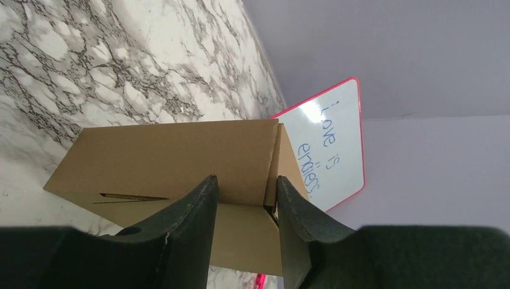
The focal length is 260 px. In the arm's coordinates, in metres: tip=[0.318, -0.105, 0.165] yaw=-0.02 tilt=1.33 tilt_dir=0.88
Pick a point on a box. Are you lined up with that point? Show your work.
Box: pixel (132, 167)
Spot straight below the gripper: (226, 179)
Error right in the picture ≈ 0.003 m
Error up in the picture ≈ 0.005 m
Picture right, in the arm's axes = (cos(yaw), sin(yaw)) = (cos(-0.02), sin(-0.02)) = (1.000, -0.020)
Picture up, in the arm's axes = (-sin(yaw), cos(yaw)) = (0.020, 1.000)
Move = error right × picture right + error up × picture up = 0.003 × (1.000, -0.020) + 0.005 × (0.020, 1.000) = (0.003, 0.005) m
New position = tip + move = (0.318, -0.105) + (0.003, 0.005) = (0.321, -0.100) m
Distance to move = √(0.003² + 0.005²) = 0.006 m
Lined up (within 0.02 m)? 0.006 < 0.02, so yes
